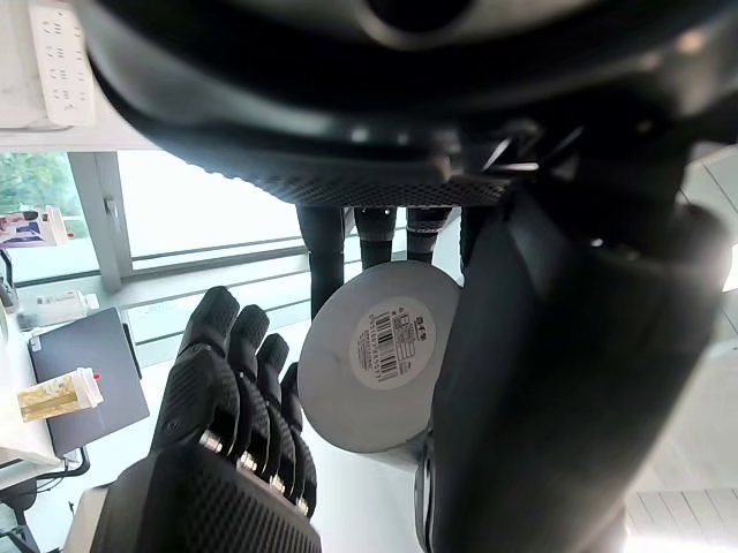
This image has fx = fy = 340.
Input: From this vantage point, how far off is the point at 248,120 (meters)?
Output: 0.05 metres.
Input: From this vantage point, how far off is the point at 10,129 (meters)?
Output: 0.62 metres.
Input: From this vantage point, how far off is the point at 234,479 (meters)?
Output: 0.10 metres.
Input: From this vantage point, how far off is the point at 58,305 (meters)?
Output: 0.88 metres.
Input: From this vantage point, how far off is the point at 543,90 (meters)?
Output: 0.04 metres.
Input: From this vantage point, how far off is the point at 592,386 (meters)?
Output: 0.05 metres.
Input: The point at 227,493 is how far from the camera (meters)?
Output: 0.10 metres.
